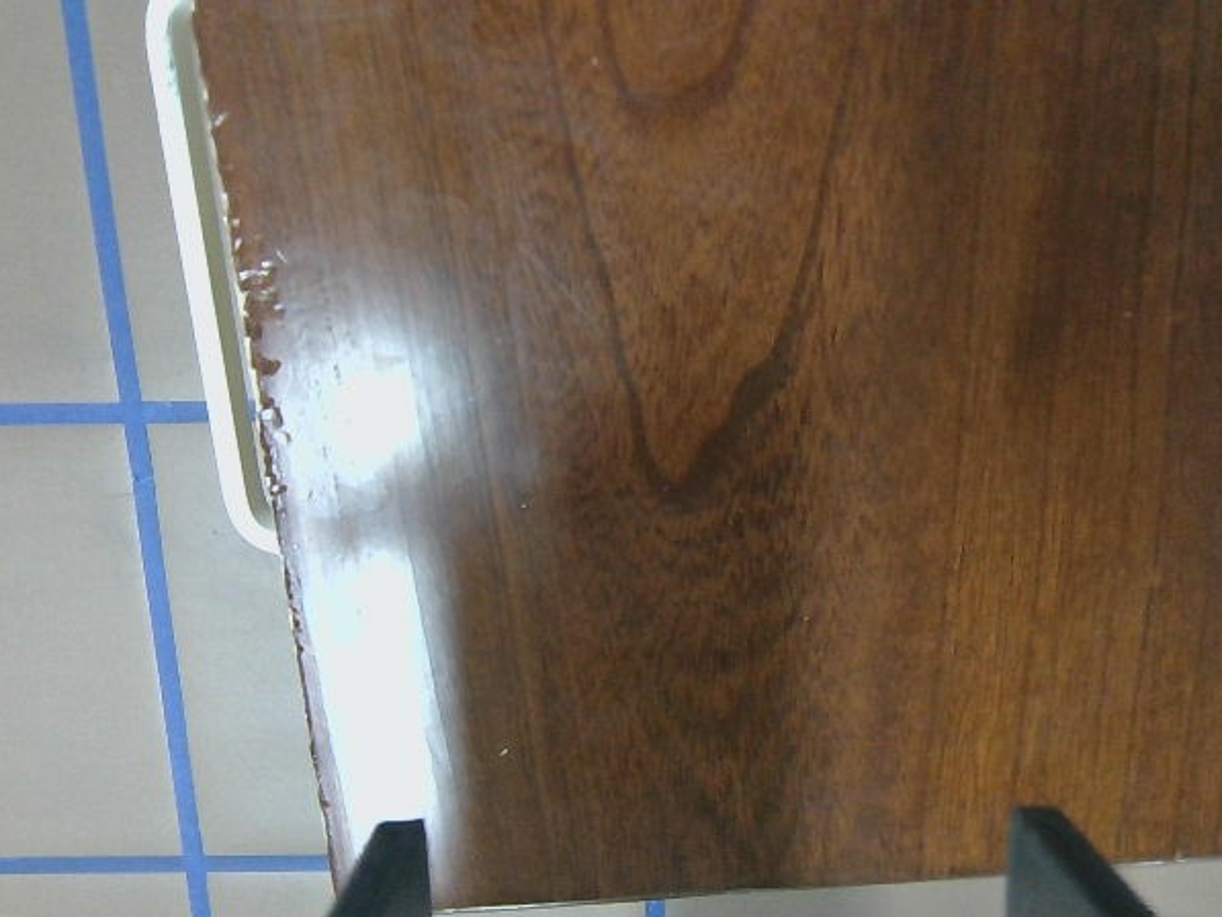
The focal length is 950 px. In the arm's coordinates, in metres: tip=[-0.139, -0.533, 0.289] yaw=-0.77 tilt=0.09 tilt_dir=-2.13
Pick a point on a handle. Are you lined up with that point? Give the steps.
Handle: pixel (170, 41)
Where the gripper would land: (681, 646)
Error right in the image: about -0.135 m
Error up in the image: about 0.160 m
Image right, in the arm's axes = (cos(yaw), sin(yaw)) = (cos(-0.77), sin(-0.77)) = (0.718, -0.696)
Image up, in the arm's axes = (-sin(yaw), cos(yaw)) = (0.696, 0.718)
Move = error right * image right + error up * image up = -0.135 * (0.718, -0.696) + 0.160 * (0.696, 0.718) = (0.014, 0.209) m
Target = tip + move = (-0.139, -0.533) + (0.014, 0.209) = (-0.125, -0.324) m
Distance to move = sqrt(0.014^2 + 0.209^2) = 0.209 m
Lined up (within 0.02 m)? 0.209 >= 0.02, so no
